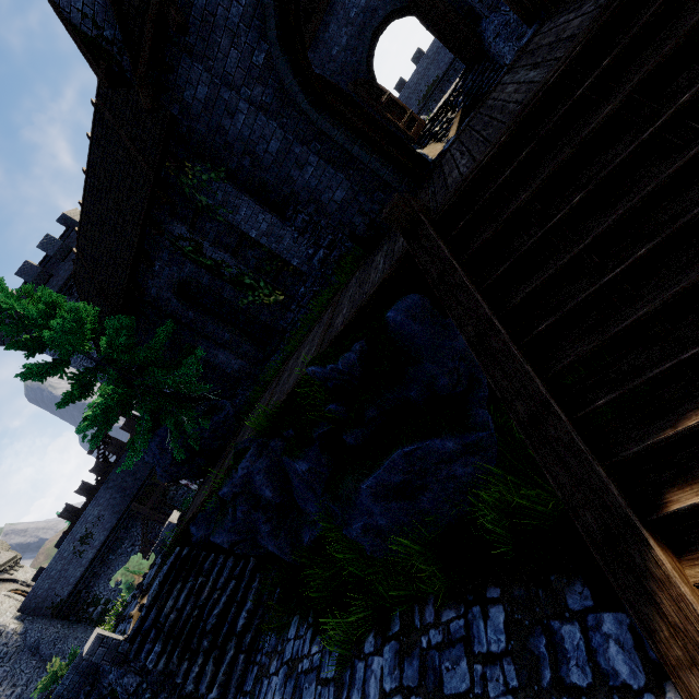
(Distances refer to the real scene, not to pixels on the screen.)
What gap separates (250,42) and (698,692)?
28.7ft

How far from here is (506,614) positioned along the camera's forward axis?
10.1 feet

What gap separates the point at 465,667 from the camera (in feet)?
10.3

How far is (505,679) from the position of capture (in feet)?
9.23

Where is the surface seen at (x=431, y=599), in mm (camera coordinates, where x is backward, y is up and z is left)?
(-3855, -2753, -910)

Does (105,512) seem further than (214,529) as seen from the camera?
Yes

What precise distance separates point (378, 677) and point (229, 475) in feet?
12.2

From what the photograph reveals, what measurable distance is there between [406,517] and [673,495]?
8.44ft

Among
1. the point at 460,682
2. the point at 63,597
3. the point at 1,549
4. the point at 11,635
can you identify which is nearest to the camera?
the point at 460,682

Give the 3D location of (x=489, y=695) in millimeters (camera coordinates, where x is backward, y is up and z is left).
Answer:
(-2848, -2817, -1144)

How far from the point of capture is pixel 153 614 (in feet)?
26.7

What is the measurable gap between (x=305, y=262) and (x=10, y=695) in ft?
124

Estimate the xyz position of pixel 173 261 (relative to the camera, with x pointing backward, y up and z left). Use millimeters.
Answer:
(-12008, 3021, 6060)

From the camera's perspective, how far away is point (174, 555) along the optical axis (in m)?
9.15

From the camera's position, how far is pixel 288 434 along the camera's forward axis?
238 inches

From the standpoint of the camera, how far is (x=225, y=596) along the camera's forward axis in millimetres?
7645

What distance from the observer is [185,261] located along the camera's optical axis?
39.1 ft

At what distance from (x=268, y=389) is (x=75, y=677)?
30.5 ft

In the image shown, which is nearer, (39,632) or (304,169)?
(304,169)

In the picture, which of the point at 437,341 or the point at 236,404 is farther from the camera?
the point at 236,404

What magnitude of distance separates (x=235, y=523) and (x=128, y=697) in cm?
454

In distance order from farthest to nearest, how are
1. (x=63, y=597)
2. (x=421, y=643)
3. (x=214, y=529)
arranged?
(x=63, y=597) > (x=214, y=529) > (x=421, y=643)

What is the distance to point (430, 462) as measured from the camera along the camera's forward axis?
3.79 meters
